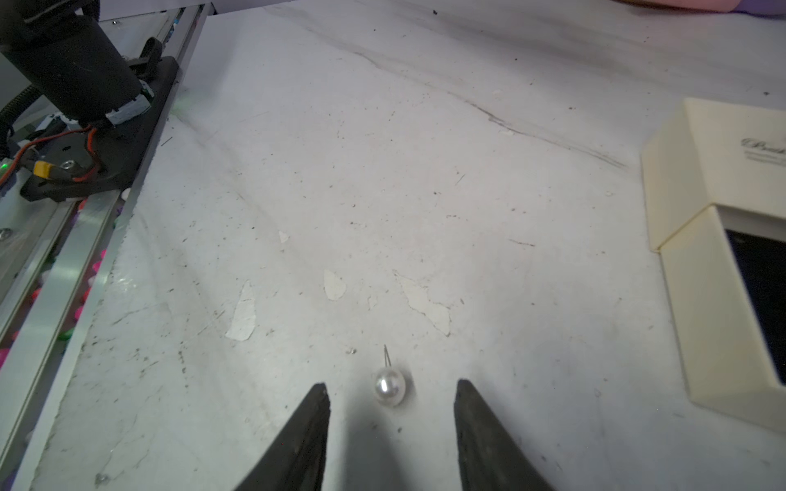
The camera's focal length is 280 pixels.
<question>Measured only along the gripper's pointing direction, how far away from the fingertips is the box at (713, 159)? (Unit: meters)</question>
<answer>0.067</answer>
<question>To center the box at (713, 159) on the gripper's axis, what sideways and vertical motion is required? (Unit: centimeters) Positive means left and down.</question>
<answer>[-14.8, -6.2]</answer>
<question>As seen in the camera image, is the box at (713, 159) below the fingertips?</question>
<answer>no</answer>
